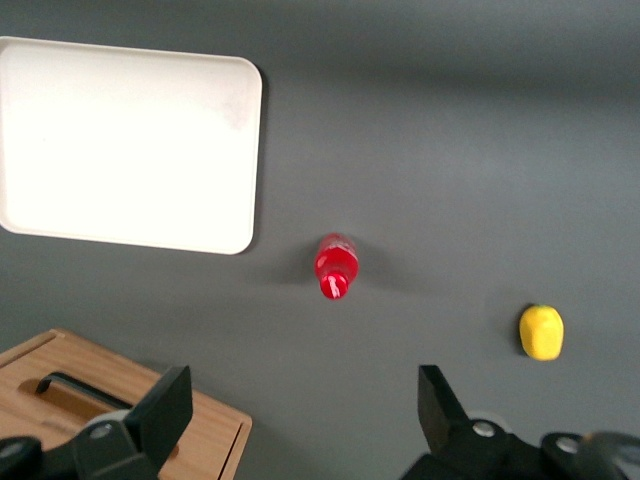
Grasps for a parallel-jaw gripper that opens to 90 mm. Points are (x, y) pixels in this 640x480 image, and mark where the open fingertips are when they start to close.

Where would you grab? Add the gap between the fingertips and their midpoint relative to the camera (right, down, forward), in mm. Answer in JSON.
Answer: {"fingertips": [[517, 351], [558, 307]], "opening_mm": 86, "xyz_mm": [310, 130, 557]}

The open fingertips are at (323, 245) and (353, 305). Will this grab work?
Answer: Yes

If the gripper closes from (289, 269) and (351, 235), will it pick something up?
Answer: No

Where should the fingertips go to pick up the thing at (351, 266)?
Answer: [[305, 289], [362, 262]]

